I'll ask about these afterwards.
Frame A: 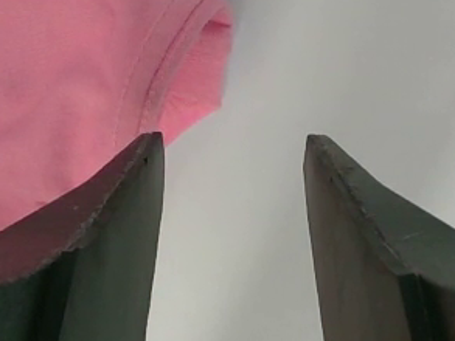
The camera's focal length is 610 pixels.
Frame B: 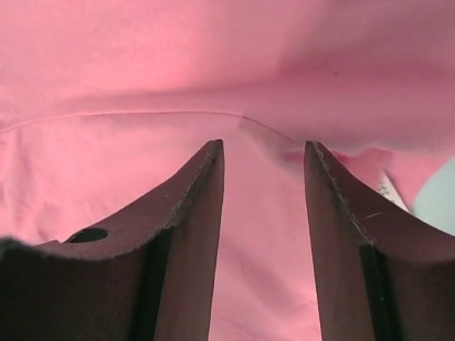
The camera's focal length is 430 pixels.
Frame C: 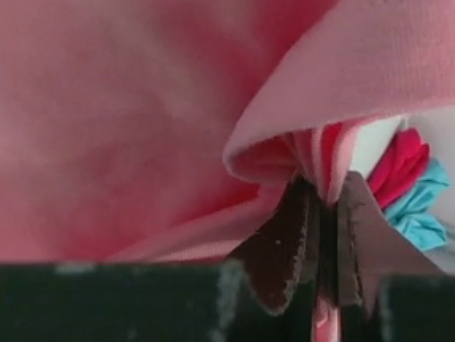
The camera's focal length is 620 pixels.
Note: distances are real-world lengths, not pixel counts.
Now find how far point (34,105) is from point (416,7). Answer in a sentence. I'd say 13.6 centimeters.
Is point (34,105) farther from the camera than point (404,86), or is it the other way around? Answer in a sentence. I think point (34,105).
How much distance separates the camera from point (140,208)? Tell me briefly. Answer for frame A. Depth: 12.3 centimeters.
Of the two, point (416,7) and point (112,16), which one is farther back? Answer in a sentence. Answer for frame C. It's point (112,16).
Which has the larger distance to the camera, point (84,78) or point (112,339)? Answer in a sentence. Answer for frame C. Point (84,78) is more distant.
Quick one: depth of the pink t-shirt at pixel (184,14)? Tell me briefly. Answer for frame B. Around 17.3 centimeters.
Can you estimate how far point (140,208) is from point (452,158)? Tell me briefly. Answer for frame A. Roughly 15.7 centimeters in a straight line.
